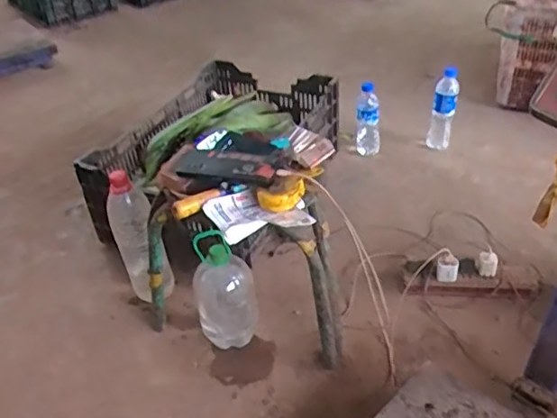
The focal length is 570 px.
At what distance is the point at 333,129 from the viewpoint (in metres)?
1.580

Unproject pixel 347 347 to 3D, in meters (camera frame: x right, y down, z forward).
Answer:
(0.132, 0.265, 1.101)

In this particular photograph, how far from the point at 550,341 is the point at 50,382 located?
0.856 metres

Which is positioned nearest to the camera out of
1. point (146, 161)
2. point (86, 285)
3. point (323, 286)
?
point (323, 286)

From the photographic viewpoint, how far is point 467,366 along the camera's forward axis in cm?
106.0

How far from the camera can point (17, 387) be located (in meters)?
1.020

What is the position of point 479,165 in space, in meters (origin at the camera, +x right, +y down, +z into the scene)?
(0.550, -0.120, 1.575)

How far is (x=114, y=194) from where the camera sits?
3.460ft

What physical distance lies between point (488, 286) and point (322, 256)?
0.426 m

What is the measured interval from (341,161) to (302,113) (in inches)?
6.99

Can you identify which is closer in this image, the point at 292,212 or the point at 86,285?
the point at 292,212

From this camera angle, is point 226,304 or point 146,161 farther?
point 146,161

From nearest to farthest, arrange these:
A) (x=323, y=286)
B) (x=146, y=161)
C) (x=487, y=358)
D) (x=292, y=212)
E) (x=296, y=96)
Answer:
(x=292, y=212) < (x=323, y=286) < (x=487, y=358) < (x=146, y=161) < (x=296, y=96)

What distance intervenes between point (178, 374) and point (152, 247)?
9.72 inches

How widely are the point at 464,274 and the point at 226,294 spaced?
50.8 centimetres

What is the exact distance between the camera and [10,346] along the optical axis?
3.593ft

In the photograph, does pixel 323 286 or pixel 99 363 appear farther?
pixel 99 363

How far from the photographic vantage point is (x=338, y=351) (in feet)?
3.506

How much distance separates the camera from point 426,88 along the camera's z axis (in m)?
2.152

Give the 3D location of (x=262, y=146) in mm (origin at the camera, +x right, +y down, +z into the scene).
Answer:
(-30, -119, 1090)

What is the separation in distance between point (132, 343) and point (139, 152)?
511 mm

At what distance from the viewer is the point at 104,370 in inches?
42.58

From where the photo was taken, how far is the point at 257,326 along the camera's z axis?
1.169 metres
